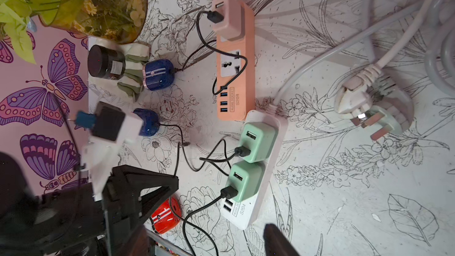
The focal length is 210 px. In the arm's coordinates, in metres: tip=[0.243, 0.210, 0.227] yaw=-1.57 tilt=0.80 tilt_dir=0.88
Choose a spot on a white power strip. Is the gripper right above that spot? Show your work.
White power strip: pixel (243, 213)
Where the gripper would land: (311, 164)
Offset right in the picture ≈ -0.080 m
Offset up in the picture ≈ -0.070 m
Picture right, in the arm's axes = (cos(yaw), sin(yaw)) = (cos(-1.57), sin(-1.57)) = (0.001, -1.000)
Picture up, in the arm's axes = (-sin(yaw), cos(yaw)) = (1.000, 0.001)
Move = offset right * picture right + offset up * picture up = -0.080 * (0.001, -1.000) + (-0.070) * (1.000, 0.001) = (-0.070, 0.080) m
Goal = tip + move = (0.243, 0.210) + (-0.070, 0.080) = (0.173, 0.290) m
Length of the move = sqrt((-0.070)^2 + 0.080^2) = 0.106 m
Lined up (within 0.02 m)? 0.106 >= 0.02, so no
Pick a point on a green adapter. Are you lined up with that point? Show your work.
Green adapter: pixel (243, 180)
Where the gripper would land: (311, 164)
Offset right in the picture ≈ -0.056 m
Offset up in the picture ≈ -0.012 m
Picture right, in the arm's axes = (cos(yaw), sin(yaw)) = (cos(-1.57), sin(-1.57)) = (0.001, -1.000)
Picture up, in the arm's axes = (-sin(yaw), cos(yaw)) = (1.000, 0.001)
Move = offset right * picture right + offset up * picture up = -0.056 * (0.001, -1.000) + (-0.012) * (1.000, 0.001) = (-0.012, 0.056) m
Goal = tip + move = (0.243, 0.210) + (-0.012, 0.056) = (0.231, 0.266) m
Length of the move = sqrt((-0.012)^2 + 0.056^2) = 0.057 m
Lined up (within 0.02 m)? 0.057 >= 0.02, so no
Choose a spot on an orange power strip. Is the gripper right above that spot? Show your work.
Orange power strip: pixel (235, 99)
Where the gripper would land: (311, 164)
Offset right in the picture ≈ -0.092 m
Offset up in the picture ≈ 0.081 m
Picture right, in the arm's axes = (cos(yaw), sin(yaw)) = (cos(-1.57), sin(-1.57)) = (0.001, -1.000)
Picture up, in the arm's axes = (-sin(yaw), cos(yaw)) = (1.000, 0.001)
Move = offset right * picture right + offset up * picture up = -0.092 * (0.001, -1.000) + 0.081 * (1.000, 0.001) = (0.081, 0.092) m
Goal = tip + move = (0.243, 0.210) + (0.081, 0.092) = (0.324, 0.302) m
Length of the move = sqrt(0.081^2 + 0.092^2) = 0.123 m
Lined up (within 0.02 m)? 0.123 >= 0.02, so no
